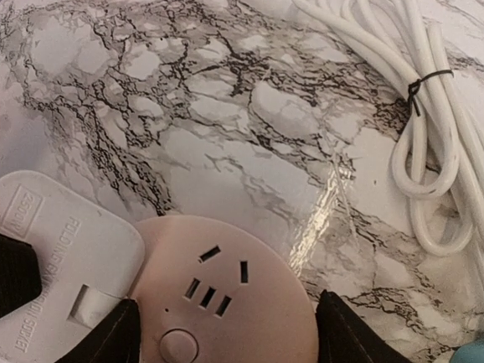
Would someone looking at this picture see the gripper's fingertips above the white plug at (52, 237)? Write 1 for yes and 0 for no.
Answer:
0
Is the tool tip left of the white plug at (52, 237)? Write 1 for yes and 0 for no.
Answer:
0
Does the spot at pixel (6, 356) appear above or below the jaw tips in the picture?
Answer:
below
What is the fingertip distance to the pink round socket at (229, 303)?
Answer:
roughly 0.006 meters
